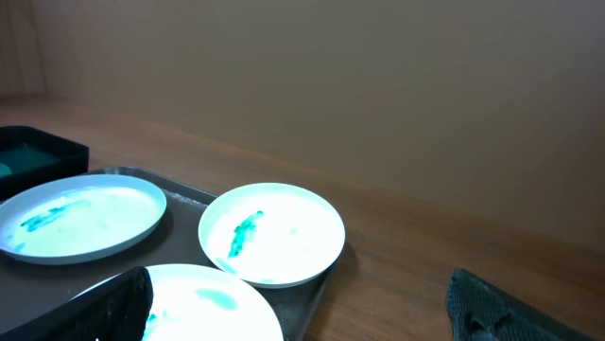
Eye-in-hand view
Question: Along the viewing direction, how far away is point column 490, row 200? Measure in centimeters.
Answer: 55.5 cm.

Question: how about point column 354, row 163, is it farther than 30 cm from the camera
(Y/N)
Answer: Y.

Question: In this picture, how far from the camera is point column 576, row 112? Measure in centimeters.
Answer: 46.5 cm.

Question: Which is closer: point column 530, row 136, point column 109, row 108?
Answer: Point column 530, row 136.

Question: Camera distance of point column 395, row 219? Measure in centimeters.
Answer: 51.3 cm.

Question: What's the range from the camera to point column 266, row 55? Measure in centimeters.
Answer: 60.1 cm.

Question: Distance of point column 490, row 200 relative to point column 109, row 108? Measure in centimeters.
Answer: 90.8 cm.

